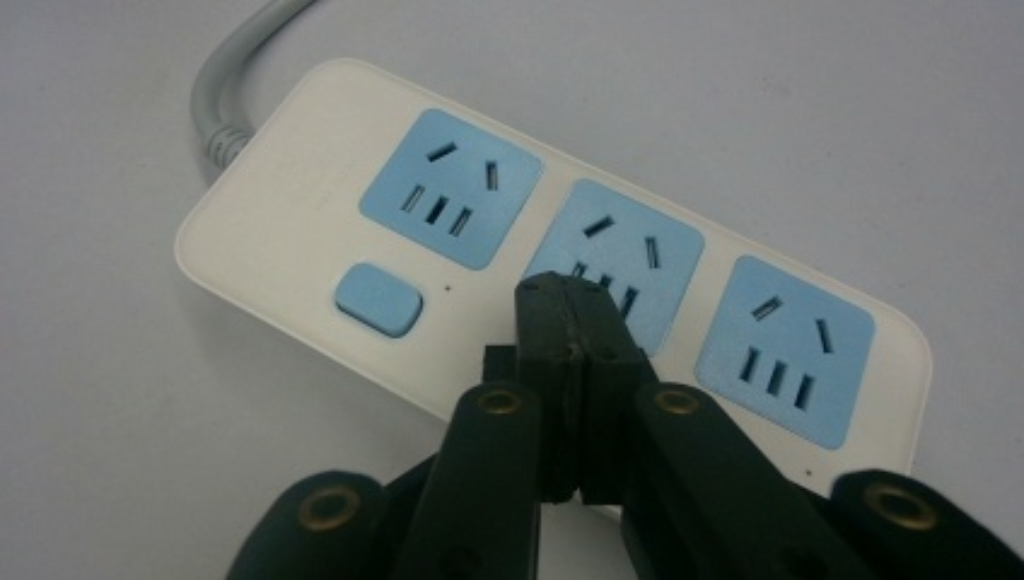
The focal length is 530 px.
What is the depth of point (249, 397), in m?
0.134
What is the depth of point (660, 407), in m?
0.070
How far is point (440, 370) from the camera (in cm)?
11.0
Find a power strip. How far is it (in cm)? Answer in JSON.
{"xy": [300, 182], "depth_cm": 12.3}
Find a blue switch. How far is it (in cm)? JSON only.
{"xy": [377, 298], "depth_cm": 11.3}
